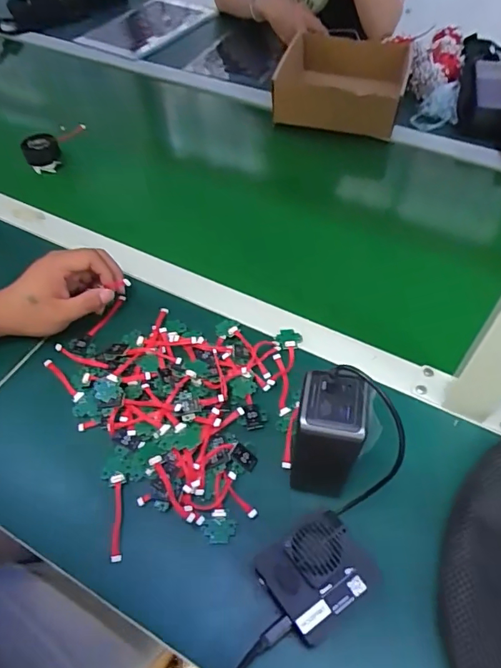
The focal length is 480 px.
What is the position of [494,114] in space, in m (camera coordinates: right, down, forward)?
(0.378, -0.340, 0.739)

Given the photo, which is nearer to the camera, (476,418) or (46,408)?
(476,418)

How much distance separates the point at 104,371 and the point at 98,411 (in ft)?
0.153

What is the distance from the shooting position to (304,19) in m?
0.937

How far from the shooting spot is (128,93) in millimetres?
1067

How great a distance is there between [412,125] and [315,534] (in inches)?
27.52

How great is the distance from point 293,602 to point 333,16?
1.153 meters

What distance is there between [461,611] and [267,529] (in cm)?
15.8

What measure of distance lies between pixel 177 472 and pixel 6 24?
1.042m

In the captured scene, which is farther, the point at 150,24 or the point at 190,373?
the point at 150,24

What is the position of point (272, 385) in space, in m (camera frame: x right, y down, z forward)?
(0.023, 0.053, 0.488)

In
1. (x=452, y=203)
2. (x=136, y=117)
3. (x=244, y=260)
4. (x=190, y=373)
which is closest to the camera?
(x=190, y=373)

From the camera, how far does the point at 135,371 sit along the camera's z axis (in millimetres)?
501

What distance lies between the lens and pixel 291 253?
4.828 ft

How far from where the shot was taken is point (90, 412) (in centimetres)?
47.8

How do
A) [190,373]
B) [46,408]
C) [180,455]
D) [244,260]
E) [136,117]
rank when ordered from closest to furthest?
[180,455] → [190,373] → [46,408] → [136,117] → [244,260]

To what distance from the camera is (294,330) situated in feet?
1.775

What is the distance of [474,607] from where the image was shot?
359 mm

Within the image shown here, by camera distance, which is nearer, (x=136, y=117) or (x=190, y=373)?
(x=190, y=373)

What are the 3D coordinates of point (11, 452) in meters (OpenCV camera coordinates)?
(-0.373, 0.186, 0.746)

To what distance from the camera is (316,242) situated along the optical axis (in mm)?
1339

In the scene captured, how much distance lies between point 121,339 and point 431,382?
33.7cm

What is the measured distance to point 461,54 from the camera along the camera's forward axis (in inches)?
32.75
